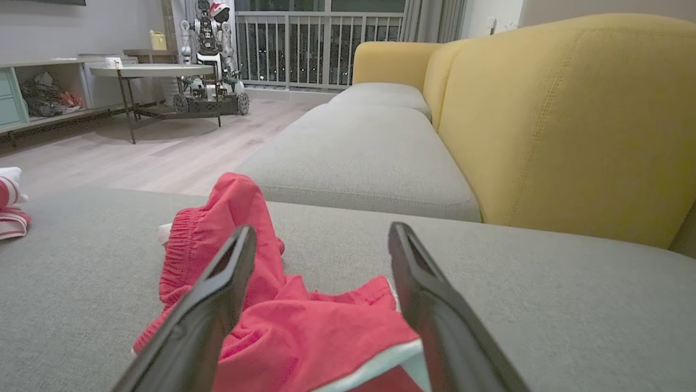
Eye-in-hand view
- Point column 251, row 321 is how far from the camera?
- 214 millimetres.
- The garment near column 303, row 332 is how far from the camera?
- 205 millimetres.
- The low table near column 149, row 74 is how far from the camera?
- 1931 millimetres.
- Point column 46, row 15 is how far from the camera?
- 1986 millimetres.
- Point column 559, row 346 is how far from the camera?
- 289 millimetres.
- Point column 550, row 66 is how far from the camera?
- 545 millimetres.
